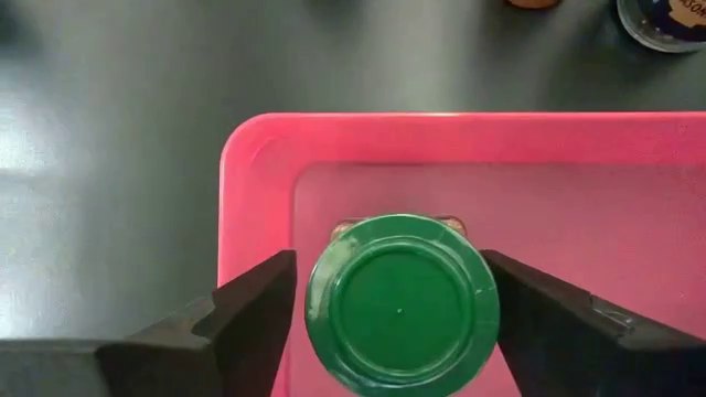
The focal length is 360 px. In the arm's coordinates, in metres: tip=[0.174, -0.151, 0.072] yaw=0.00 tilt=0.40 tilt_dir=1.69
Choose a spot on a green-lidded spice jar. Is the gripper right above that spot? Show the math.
Green-lidded spice jar: at (399, 306)
Going straight down, the gripper lands at: (389, 264)
Gap right in the picture ≈ 0.002 m
Gap up in the picture ≈ -0.006 m
Picture right, in the arm's axes = (cos(yaw), sin(yaw)) = (cos(0.00), sin(0.00)) = (1.000, 0.000)
Picture up, in the arm's axes = (-sin(yaw), cos(yaw)) = (0.000, 1.000)
Move = gap right × picture right + gap up × picture up = 0.002 × (1.000, 0.000) + (-0.006) × (0.000, 1.000) = (0.002, -0.006) m
Goal = tip + move = (0.174, -0.151) + (0.002, -0.006) = (0.176, -0.157) m
Length of the move = √(0.002² + (-0.006)²) = 0.006 m
Lined up (within 0.02 m)? 0.006 < 0.02, so yes
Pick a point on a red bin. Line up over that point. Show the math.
Red bin: at (574, 156)
Going straight down, the gripper lands at: (389, 264)
Gap right in the picture ≈ 0.092 m
Gap up in the picture ≈ 0.044 m
Picture right, in the arm's axes = (cos(yaw), sin(yaw)) = (cos(0.00), sin(0.00)) = (1.000, 0.000)
Picture up, in the arm's axes = (-sin(yaw), cos(yaw)) = (0.000, 1.000)
Move = gap right × picture right + gap up × picture up = 0.092 × (1.000, 0.000) + 0.044 × (0.000, 1.000) = (0.092, 0.044) m
Goal = tip + move = (0.174, -0.151) + (0.092, 0.044) = (0.266, -0.107) m
Length of the move = √(0.092² + 0.044²) = 0.102 m
Lined up already (within 0.02 m)? 0.102 ≥ 0.02, so no
